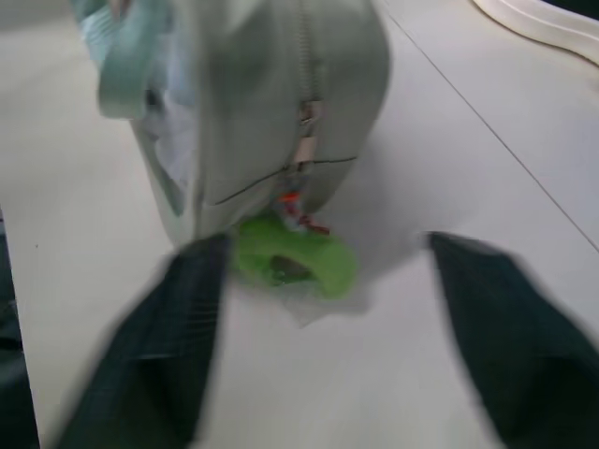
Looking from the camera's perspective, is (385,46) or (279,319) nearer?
(385,46)

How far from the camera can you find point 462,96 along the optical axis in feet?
1.193

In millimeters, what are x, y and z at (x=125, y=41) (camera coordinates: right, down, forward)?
(-76, -82, 166)

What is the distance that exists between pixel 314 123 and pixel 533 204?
237mm

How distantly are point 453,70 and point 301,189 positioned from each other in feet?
0.918

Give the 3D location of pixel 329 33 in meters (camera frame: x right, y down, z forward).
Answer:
(0.014, -0.078, 0.151)

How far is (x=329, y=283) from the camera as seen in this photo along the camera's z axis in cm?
21.3

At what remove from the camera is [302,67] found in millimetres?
150

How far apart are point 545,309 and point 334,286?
0.151 m

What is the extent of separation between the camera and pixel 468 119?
1.137 feet

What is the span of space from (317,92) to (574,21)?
0.399m

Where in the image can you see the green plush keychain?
(295, 257)

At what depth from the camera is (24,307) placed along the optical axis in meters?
0.217

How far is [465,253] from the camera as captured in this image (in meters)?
0.083

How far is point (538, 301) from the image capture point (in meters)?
0.067

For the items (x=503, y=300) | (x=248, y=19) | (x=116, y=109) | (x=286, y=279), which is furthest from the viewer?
(x=286, y=279)

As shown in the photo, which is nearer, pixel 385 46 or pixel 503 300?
pixel 503 300

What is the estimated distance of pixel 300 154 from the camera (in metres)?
0.177
